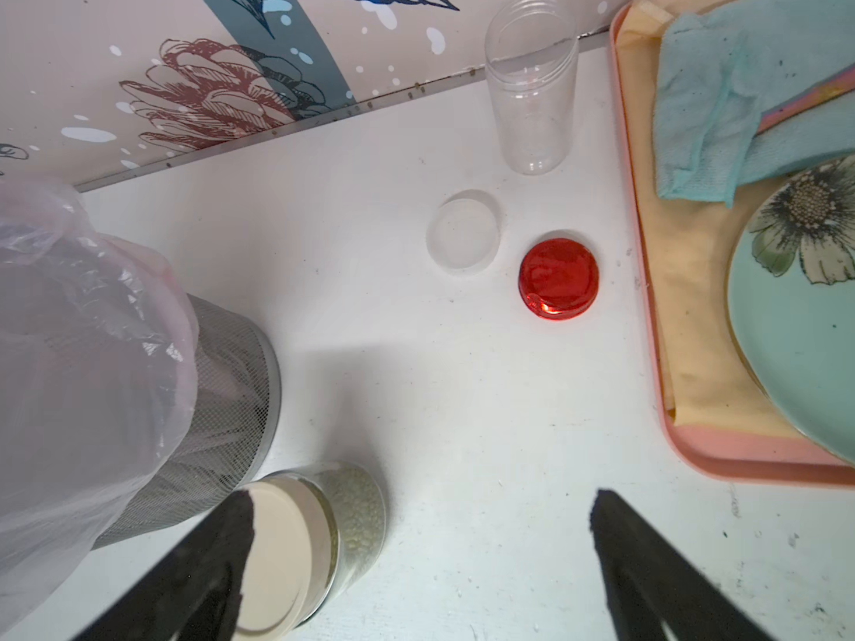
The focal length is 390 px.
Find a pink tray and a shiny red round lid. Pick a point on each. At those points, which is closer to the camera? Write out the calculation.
Pink tray: at (729, 455), depth ≈ 26.4 cm
Shiny red round lid: at (559, 275), depth ≈ 32.2 cm
Comparison: 26.4 < 32.2
Answer: pink tray
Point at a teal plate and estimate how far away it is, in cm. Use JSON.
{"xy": [854, 260], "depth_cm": 26.1}
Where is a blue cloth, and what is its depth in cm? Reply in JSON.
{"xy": [749, 53], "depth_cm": 30.8}
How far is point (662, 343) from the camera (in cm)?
28.4
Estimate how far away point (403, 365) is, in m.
0.36
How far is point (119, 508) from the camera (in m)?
0.22
